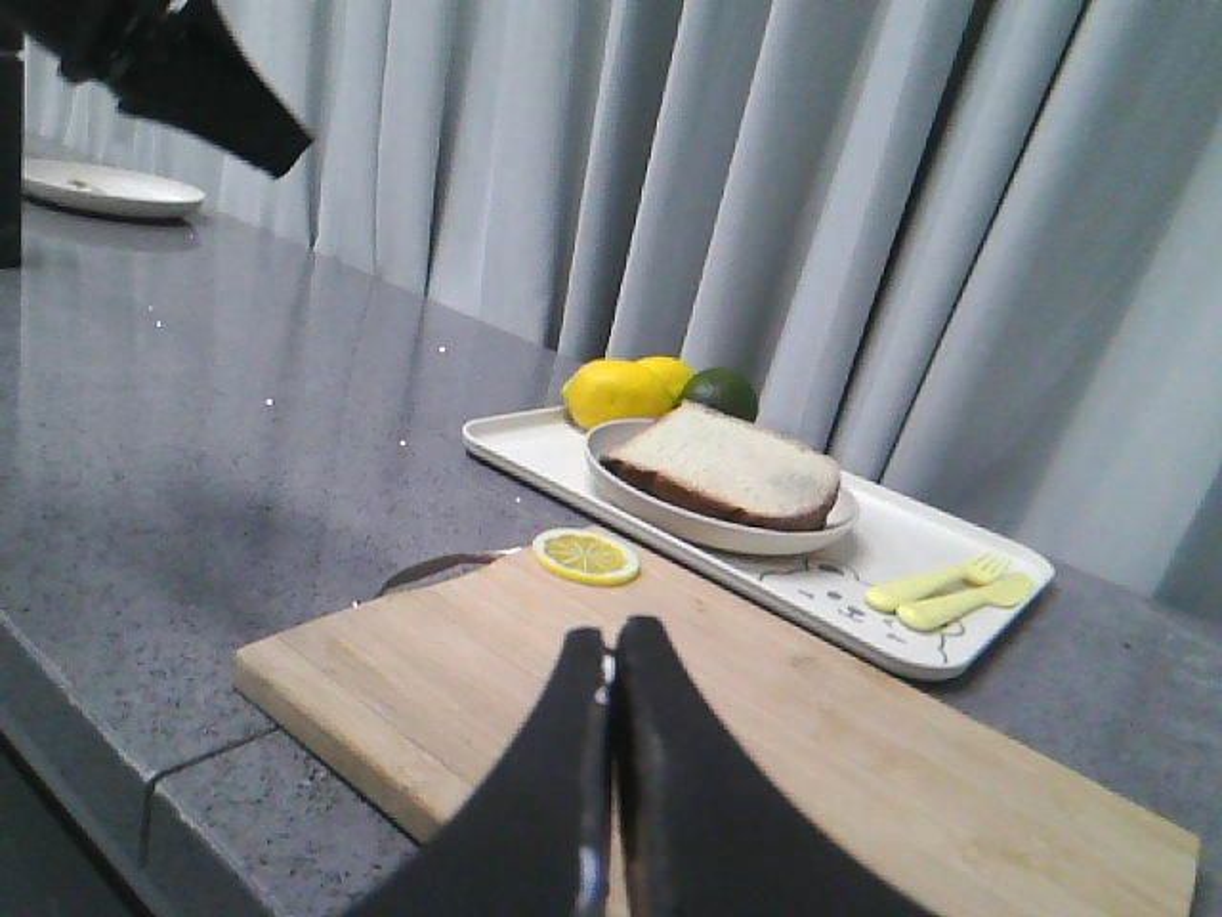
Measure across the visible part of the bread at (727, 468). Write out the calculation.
Physical size ≈ 13.9 cm
Edges: (634, 435), (832, 506)
Size in the image = √((832 − 634)² + (506 − 435)²) = 210 px
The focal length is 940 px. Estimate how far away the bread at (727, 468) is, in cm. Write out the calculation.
Depth = focal length × physical size ÷ size in the image = 940 × 13.9 ÷ 210 = 62.2 cm
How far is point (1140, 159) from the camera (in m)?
0.707
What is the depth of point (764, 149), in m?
0.844
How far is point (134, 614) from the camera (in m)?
0.405
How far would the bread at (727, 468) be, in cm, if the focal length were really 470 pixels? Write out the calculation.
Depth = focal length × physical size ÷ size in the image = 470 × 13.9 ÷ 210 = 31.1 cm
